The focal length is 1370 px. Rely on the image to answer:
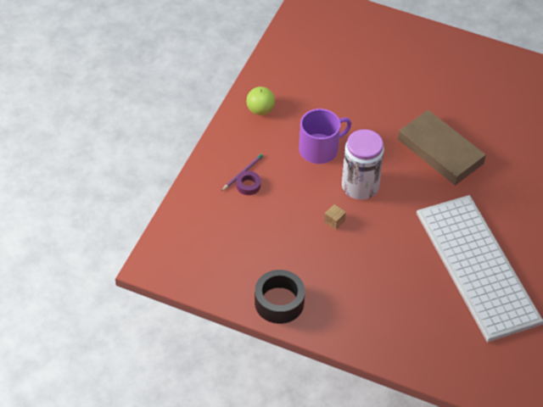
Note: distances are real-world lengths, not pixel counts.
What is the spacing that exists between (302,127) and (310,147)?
51mm

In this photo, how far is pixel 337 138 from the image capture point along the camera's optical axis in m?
3.10

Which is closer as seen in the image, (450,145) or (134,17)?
(450,145)

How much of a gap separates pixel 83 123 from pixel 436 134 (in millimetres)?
1292

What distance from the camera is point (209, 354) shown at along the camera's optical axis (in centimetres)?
356.2

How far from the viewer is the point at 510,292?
2.90m

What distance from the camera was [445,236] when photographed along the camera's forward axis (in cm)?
299.4

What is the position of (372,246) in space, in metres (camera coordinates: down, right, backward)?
(0.094, 0.221, -2.993)

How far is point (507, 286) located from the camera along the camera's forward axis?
291.6 cm

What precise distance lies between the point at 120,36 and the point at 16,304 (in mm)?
1024

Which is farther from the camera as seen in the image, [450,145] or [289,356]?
[289,356]

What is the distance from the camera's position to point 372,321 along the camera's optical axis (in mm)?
2874

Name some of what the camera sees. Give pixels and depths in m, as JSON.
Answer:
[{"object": "block", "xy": [334, 217], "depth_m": 2.998}]

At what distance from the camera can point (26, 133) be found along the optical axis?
401.1 centimetres

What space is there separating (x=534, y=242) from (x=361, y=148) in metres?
0.44

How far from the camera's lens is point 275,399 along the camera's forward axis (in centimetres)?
348.5

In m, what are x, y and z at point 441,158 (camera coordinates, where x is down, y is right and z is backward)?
(-0.103, 0.386, -3.106)

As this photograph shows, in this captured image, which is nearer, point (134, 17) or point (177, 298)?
point (177, 298)
